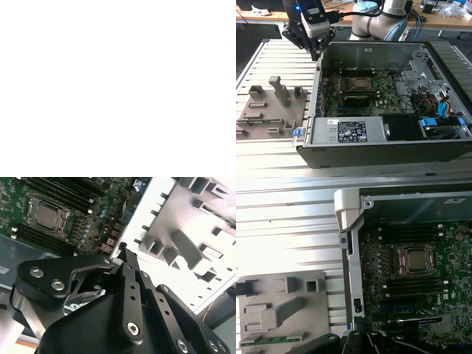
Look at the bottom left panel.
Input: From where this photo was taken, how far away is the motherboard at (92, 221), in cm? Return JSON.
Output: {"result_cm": 33.3}
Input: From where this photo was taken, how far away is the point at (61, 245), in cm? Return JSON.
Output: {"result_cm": 36.7}
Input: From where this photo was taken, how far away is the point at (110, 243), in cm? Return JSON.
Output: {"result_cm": 33.0}
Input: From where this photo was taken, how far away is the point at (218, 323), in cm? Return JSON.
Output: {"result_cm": 168.9}
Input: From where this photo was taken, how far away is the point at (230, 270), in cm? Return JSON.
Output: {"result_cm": 41.2}
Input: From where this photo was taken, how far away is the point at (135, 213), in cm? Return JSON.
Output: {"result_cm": 17.4}
